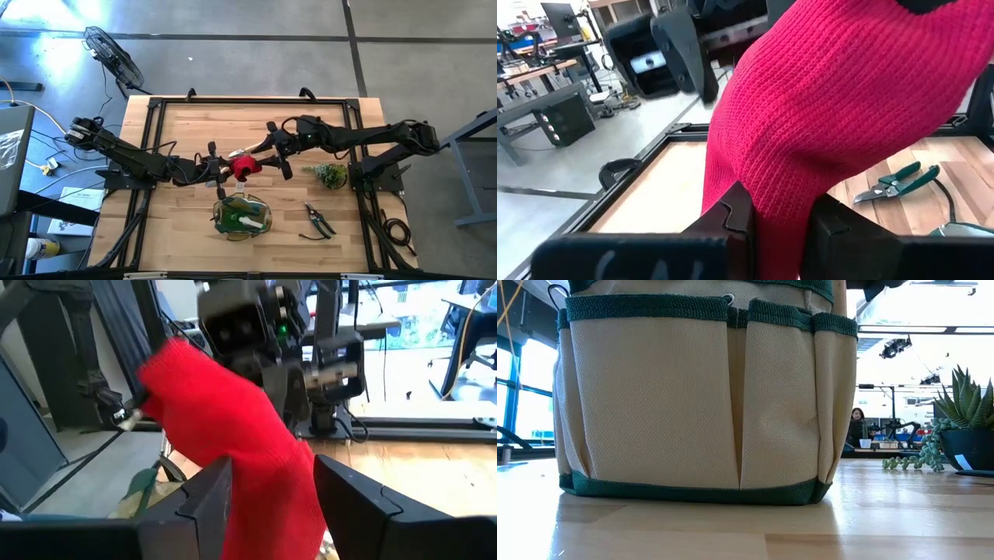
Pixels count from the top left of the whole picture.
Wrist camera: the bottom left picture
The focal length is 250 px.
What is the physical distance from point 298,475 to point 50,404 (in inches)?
129.51

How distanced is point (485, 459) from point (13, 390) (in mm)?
2490

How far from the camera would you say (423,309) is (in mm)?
3055

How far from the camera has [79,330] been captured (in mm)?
638

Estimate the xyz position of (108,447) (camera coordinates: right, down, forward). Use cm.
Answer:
(-134.7, 25.4, 231.9)

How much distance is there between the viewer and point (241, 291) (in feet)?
0.593

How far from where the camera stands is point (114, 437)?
96.88 inches

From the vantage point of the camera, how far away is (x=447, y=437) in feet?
1.707

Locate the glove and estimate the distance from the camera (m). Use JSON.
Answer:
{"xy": [232, 428], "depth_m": 0.109}

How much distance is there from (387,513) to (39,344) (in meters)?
3.164

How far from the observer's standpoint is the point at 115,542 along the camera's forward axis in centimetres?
3.5

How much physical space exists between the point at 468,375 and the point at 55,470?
3858 millimetres

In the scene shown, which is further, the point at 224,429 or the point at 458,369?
the point at 458,369

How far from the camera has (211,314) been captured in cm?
18.2

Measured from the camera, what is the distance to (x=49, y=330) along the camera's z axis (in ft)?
7.546

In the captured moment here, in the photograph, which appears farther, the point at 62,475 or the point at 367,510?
the point at 62,475

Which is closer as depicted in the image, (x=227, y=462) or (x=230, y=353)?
(x=227, y=462)

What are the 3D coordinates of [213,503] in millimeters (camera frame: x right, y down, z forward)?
(-12, 24, 72)
